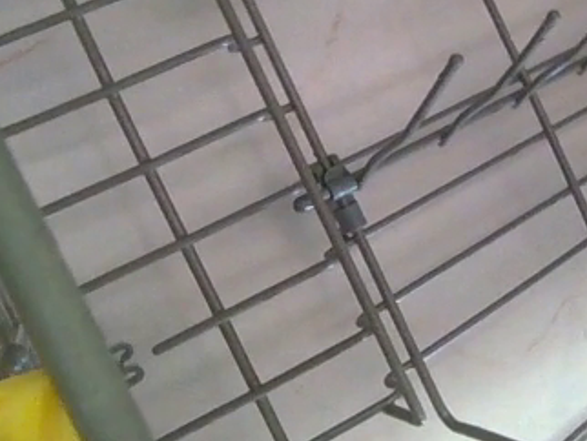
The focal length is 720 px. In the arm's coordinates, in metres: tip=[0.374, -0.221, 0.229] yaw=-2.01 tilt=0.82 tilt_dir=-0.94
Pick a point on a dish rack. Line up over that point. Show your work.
Dish rack: pixel (407, 73)
Spot straight below the gripper: (161, 356)
Gap right in the image ≈ 0.100 m
Gap up in the image ≈ 0.123 m
Image right, in the arm's axes = (cos(yaw), sin(yaw)) = (cos(-2.01), sin(-2.01)) = (-0.425, -0.905)
Image up, in the arm's axes = (-sin(yaw), cos(yaw)) = (0.905, -0.425)
Move = gap right * image right + gap up * image up = 0.100 * (-0.425, -0.905) + 0.123 * (0.905, -0.425) = (0.069, -0.143) m
New position = tip + move = (0.374, -0.221) + (0.069, -0.143) = (0.443, -0.364) m
Distance to move = sqrt(0.069^2 + (-0.143)^2) = 0.159 m
Already lined up (within 0.02 m)? 0.159 >= 0.02, so no
